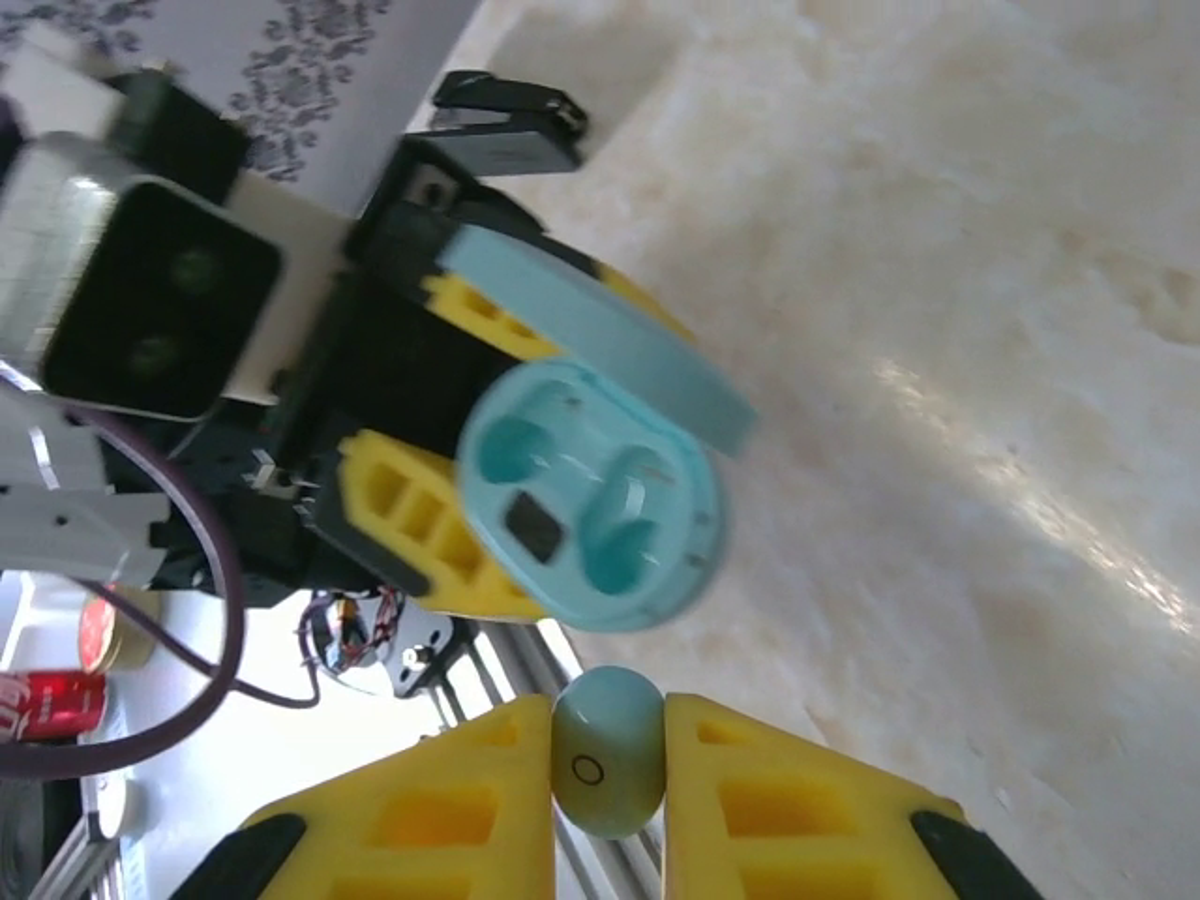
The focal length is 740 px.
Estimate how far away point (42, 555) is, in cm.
33.1
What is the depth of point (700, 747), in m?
0.076
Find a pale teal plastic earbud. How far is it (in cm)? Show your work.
Position in the image: (610, 713)
Edge pixels: (608, 666), (608, 837)
Apparent span = 837 - 666 = 171 px
Physical span ≈ 1.9 cm
Depth = focal length × physical span / apparent span = 740 × 1.9 / 171 = 8.2 cm
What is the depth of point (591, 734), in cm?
8.4
